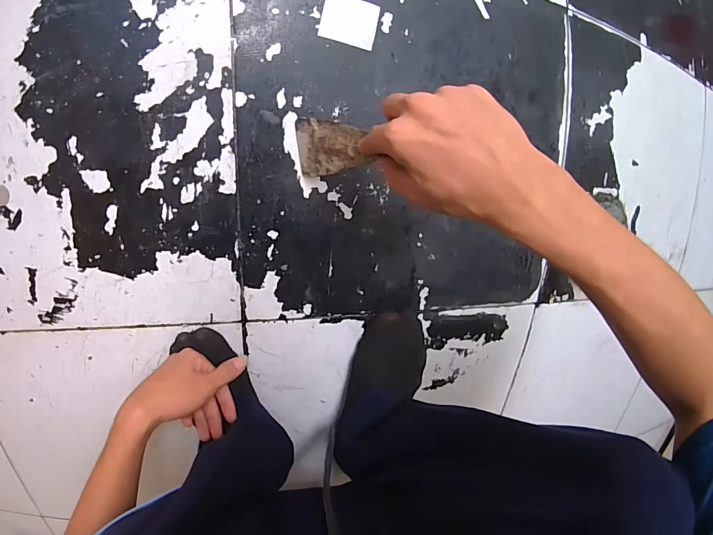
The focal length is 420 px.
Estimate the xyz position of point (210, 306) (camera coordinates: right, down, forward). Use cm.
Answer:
(-15.8, 4.2, 44.1)

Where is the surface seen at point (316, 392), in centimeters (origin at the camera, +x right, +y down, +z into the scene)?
(-4.8, 15.9, 52.1)

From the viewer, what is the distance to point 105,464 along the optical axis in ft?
1.00

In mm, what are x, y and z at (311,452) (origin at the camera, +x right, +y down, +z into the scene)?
(-57, 261, 556)

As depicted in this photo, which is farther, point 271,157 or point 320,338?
point 320,338

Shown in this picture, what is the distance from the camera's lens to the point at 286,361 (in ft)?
1.61

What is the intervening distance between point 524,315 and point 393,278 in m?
0.23

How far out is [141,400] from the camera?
1.147 ft

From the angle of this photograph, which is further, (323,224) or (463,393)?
(463,393)

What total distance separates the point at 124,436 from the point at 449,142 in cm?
36.1

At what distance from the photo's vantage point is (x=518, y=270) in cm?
53.7

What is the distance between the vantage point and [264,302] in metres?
0.46

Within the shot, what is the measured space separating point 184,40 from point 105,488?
0.42 metres

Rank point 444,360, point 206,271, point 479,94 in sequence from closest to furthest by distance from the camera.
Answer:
point 479,94
point 206,271
point 444,360

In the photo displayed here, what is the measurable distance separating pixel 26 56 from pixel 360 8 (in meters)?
0.34

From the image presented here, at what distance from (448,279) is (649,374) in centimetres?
28.8

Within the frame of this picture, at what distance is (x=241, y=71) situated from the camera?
361mm

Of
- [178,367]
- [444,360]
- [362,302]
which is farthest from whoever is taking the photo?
[444,360]

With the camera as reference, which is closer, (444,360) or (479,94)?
(479,94)

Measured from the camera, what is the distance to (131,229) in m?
0.39

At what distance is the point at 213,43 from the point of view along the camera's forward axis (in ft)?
1.12

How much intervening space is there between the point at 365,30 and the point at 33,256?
42.4cm

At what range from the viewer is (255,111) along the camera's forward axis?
0.38m
